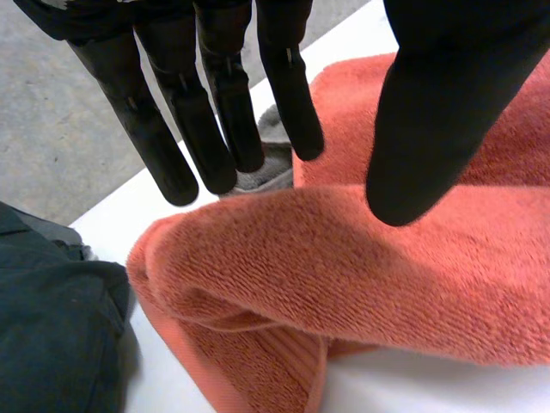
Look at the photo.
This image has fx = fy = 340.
**What's the range from the camera to pixel column 62, row 164?**
567 mm

**Find the distance between pixel column 182, row 370 and the camera.**
238 mm

**What's the camera depth reading for pixel column 27, row 392?**
173 mm

**Tell me the distance from the camera to pixel column 141, row 327.**
285 mm

